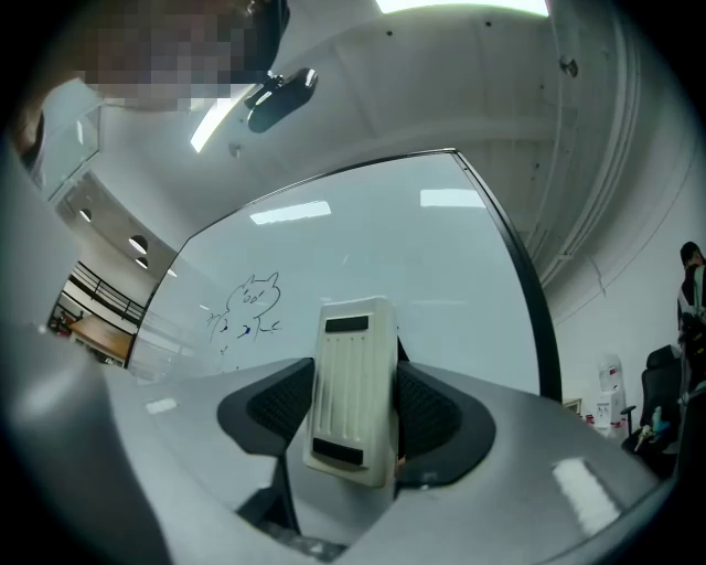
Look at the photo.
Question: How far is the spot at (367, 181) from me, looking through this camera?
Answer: ~282 mm

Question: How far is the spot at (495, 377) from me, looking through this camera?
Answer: ~83 mm

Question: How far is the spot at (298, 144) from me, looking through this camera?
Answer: ~1281 mm

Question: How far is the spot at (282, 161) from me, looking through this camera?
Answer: ~1399 mm

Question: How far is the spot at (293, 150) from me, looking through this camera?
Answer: ~1326 mm

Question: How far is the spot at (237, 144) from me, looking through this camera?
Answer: ~1186 mm

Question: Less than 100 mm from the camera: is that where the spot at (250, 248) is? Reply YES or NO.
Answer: NO

